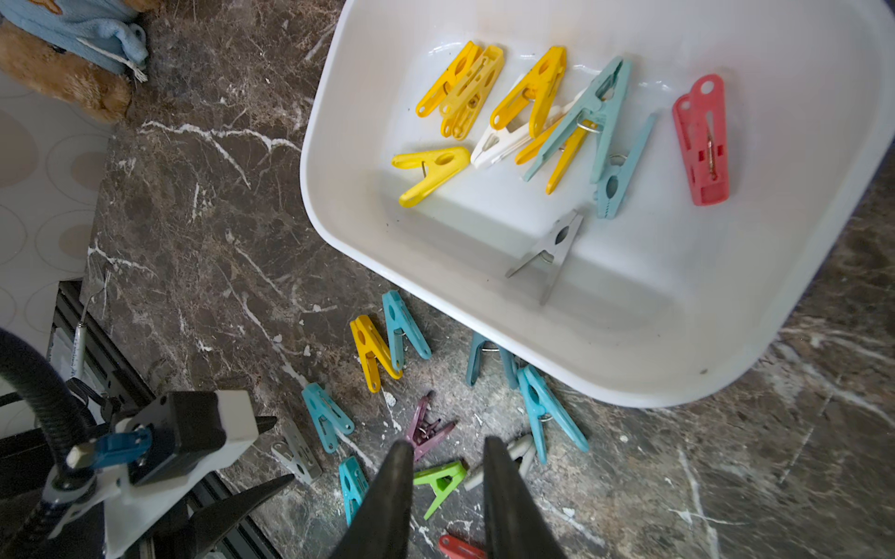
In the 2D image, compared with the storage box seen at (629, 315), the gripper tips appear lower.
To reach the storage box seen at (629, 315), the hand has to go right.
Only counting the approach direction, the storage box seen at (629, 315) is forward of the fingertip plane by 92 millimeters.
